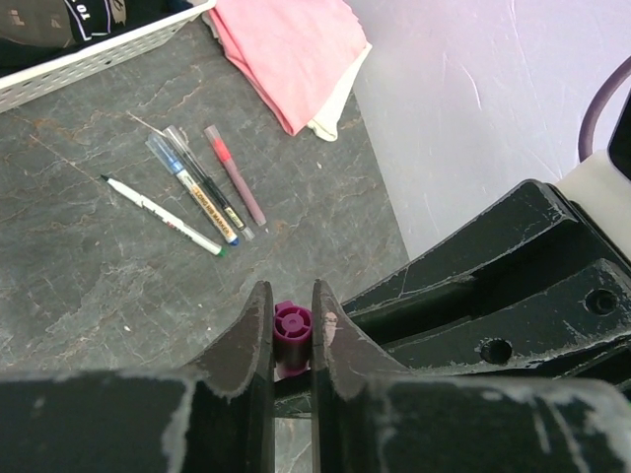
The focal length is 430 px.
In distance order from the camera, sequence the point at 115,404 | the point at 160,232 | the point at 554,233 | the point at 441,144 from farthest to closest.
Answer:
the point at 441,144 > the point at 160,232 > the point at 554,233 > the point at 115,404

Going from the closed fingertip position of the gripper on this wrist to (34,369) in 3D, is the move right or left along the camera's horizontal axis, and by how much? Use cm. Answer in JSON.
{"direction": "left", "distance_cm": 19.3}

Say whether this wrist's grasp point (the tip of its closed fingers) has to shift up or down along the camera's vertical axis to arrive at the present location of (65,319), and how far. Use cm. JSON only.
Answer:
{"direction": "down", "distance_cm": 4.4}

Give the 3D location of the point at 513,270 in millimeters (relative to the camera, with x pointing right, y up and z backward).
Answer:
(70, -12, -154)

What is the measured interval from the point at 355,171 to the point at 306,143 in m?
0.10

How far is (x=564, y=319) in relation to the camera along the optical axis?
0.429 ft

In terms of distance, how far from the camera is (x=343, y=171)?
61.9cm

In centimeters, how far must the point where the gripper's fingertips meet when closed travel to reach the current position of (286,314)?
3.8

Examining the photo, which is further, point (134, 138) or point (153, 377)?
point (134, 138)

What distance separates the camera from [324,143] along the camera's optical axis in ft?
1.96

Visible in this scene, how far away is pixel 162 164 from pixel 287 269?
182 mm

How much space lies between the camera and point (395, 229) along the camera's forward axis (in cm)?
68.9

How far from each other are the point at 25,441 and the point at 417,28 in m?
0.72

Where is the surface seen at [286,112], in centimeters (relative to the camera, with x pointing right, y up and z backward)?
(-3.6, 15.2, -52.4)

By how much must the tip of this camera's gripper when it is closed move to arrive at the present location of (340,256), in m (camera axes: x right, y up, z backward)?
(0.040, -0.008, -0.423)

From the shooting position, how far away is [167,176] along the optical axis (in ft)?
1.33

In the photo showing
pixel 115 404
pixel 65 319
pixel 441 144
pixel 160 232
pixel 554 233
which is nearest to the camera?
pixel 115 404

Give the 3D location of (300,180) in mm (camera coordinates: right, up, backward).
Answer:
(-20, 71, -544)

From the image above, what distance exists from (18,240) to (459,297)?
0.31 m

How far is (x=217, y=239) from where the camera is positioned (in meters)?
0.43

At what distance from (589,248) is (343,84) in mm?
521

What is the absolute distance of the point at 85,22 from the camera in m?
0.29

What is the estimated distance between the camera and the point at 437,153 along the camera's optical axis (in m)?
0.67

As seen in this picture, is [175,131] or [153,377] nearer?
[153,377]

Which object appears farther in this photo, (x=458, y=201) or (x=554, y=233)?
(x=458, y=201)

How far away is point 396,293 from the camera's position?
0.15 m

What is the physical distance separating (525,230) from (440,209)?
1.828 ft
